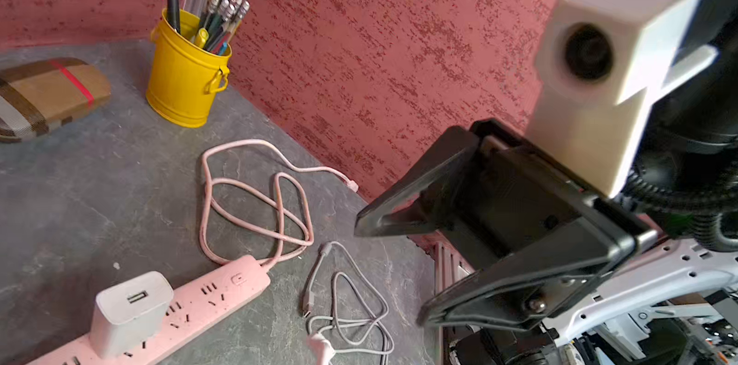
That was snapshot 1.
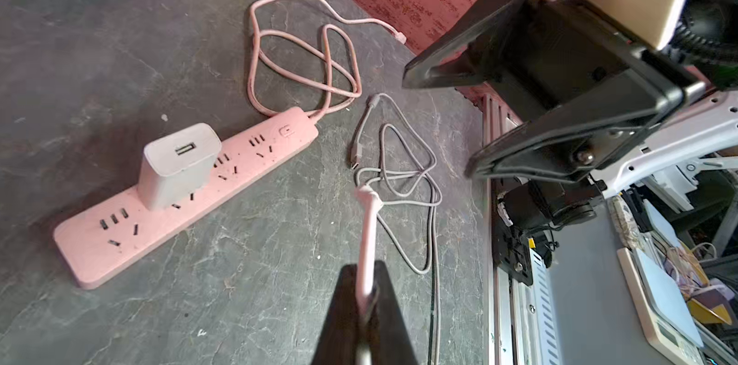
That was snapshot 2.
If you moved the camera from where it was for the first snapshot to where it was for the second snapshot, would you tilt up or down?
down
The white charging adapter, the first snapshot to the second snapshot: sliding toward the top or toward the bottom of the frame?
toward the top
